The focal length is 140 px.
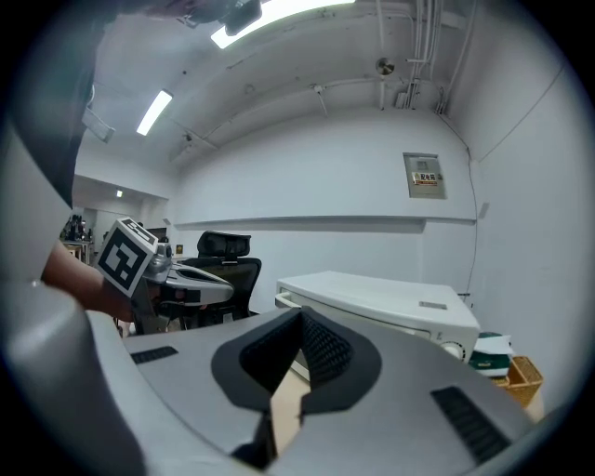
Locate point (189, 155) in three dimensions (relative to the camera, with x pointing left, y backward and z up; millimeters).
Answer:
(2573, -2449, 1909)

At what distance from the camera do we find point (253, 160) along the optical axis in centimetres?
197.9

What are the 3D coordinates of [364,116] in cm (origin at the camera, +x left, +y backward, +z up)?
(-85.6, -141.8, 162.1)

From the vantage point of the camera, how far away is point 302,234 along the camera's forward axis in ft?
5.69

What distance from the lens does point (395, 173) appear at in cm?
128.9

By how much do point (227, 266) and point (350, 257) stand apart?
4.082 feet

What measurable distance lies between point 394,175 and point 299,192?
111.7 centimetres

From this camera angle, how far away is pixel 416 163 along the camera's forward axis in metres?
1.20

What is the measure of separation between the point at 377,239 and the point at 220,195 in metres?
2.48

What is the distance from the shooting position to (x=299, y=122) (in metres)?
1.74

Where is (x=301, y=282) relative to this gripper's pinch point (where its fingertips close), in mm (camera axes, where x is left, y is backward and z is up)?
(-10, -253, -63)

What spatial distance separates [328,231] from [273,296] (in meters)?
1.13

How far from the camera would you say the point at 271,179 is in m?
1.83

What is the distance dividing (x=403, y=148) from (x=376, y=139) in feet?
1.07

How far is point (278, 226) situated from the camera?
1857mm

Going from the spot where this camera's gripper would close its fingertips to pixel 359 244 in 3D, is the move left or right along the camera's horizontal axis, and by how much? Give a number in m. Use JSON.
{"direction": "right", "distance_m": 0.663}

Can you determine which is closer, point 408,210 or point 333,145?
point 408,210

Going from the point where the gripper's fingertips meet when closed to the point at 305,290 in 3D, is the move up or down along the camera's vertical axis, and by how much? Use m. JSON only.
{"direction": "down", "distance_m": 0.063}

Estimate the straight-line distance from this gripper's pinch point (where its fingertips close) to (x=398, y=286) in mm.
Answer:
340

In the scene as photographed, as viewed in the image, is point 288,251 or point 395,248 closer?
point 395,248

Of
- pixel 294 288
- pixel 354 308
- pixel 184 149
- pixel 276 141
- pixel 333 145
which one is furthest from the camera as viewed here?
pixel 184 149

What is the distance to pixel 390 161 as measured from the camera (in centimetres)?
130.9

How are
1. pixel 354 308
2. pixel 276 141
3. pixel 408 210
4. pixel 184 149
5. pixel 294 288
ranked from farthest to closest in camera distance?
pixel 184 149 > pixel 276 141 > pixel 408 210 > pixel 294 288 > pixel 354 308

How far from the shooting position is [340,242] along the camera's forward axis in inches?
61.87

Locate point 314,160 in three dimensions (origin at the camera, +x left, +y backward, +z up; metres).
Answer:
(-0.178, -1.629, 0.984)

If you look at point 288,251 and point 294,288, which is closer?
point 294,288

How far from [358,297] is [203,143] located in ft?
11.38
